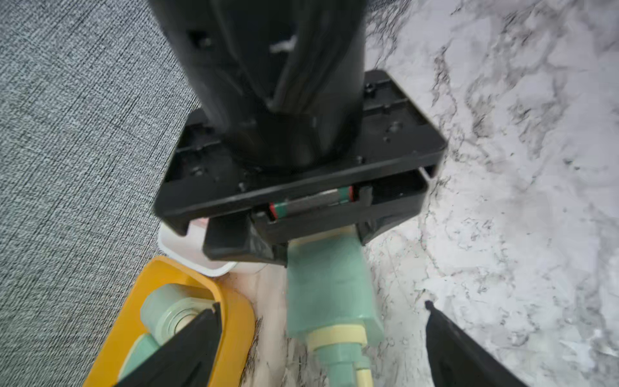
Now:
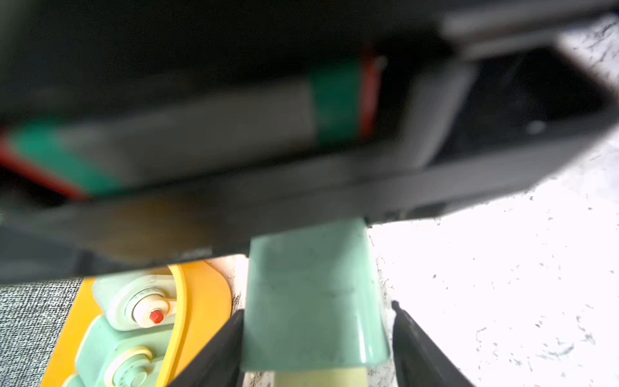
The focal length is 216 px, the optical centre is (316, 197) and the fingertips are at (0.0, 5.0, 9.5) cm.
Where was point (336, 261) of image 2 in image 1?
[343, 263]
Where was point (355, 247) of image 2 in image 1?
[356, 253]
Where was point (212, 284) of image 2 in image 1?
[241, 306]
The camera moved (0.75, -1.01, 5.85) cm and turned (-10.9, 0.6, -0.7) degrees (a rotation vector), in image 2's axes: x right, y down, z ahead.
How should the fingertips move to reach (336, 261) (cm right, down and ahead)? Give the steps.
Match in image 1: (343, 263)
Lens distortion: small
With the camera's turn undone = (343, 263) rotated by (10.9, -0.6, 0.7) degrees = (339, 220)
Parallax in y = 220 - 261 = -41 px
Pixels from centre = 220 - 197 = 23 px
Depth = (focal length * move down - pixels from centre * move ahead) / parallax = (216 * (-1.01) - 23 * 5.85) / (-41) = (-218.16 - 134.55) / (-41) = -352.71 / (-41) = 8.6 cm
Right of the camera ~ 0.8 cm
Down from the camera ~ 2.4 cm
From the fingertips = (right, down, depth) - fingertips = (0.8, 2.4, 8.6) - (0.0, 5.0, 9.5) = (0.8, -2.6, -0.9) cm
Would the fingertips close on that exact spot? no
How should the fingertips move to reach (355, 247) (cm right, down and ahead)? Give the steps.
Match in image 1: (356, 253)
Lens distortion: small
With the camera's turn undone = (356, 253) rotated by (10.9, -0.6, 0.7) degrees = (352, 211)
Parallax in y = 211 - 247 = -36 px
Pixels from centre = 211 - 197 = 14 px
Depth = (focal length * move down - pixels from centre * move ahead) / parallax = (216 * (-1.01) - 14 * 5.85) / (-36) = (-218.16 - 81.9) / (-36) = -300.06 / (-36) = 8.3 cm
Right of the camera = (x - centre x) * depth / focal length = (355 - 316) * 8.3 / 216 = 1.5 cm
Down from the camera = (y - centre y) * depth / focal length = (247 - 197) * 8.3 / 216 = 1.9 cm
From the fingertips = (right, down, depth) - fingertips = (1.5, 1.9, 8.3) - (0.0, 5.0, 9.5) = (1.5, -3.1, -1.2) cm
Would the fingertips close on that exact spot? no
